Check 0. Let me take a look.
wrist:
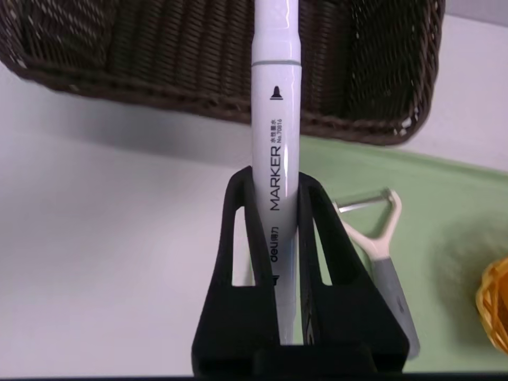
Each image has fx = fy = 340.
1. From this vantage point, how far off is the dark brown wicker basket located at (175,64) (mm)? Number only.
316
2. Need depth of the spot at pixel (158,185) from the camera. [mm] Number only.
312
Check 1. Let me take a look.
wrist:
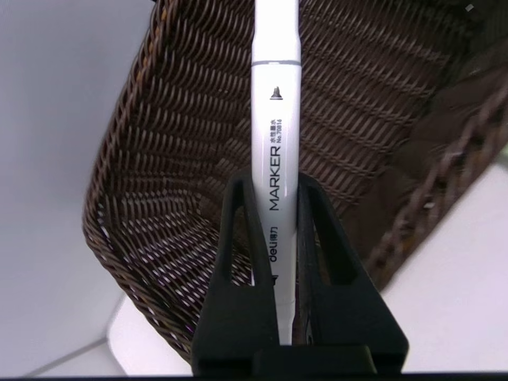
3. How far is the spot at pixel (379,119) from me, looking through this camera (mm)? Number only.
232
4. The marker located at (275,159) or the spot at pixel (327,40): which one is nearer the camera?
marker located at (275,159)
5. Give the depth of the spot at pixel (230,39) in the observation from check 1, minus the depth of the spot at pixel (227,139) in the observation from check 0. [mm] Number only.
-85
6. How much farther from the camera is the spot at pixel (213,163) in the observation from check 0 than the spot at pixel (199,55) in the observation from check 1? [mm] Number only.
89
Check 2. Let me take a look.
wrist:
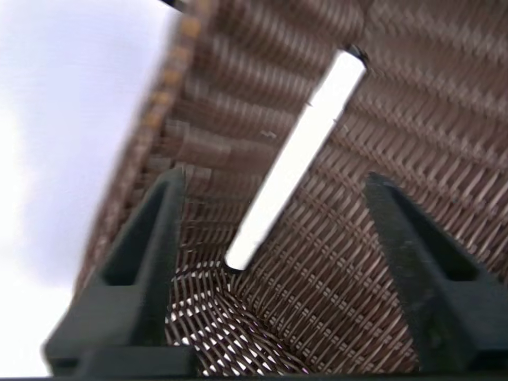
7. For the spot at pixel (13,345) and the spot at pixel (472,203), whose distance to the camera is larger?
spot at pixel (13,345)
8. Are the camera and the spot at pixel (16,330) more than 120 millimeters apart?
yes
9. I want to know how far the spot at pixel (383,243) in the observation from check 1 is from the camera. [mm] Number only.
153
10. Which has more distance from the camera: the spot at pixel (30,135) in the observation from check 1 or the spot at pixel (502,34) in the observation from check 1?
spot at pixel (30,135) in the observation from check 1
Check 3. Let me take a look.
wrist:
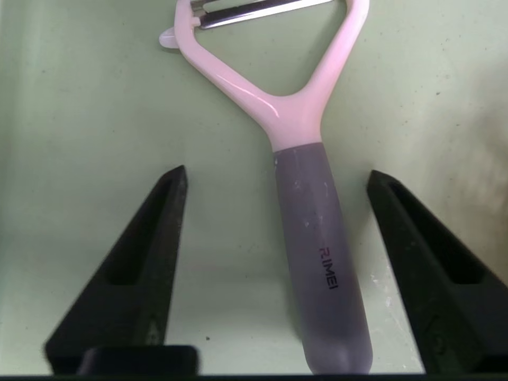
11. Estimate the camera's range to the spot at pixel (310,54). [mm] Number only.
122
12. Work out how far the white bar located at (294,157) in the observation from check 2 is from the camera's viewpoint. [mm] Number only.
204
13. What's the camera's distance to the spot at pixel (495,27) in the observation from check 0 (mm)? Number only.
364
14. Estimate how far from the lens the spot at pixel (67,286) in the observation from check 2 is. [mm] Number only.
184
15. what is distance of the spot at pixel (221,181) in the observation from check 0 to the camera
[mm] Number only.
317
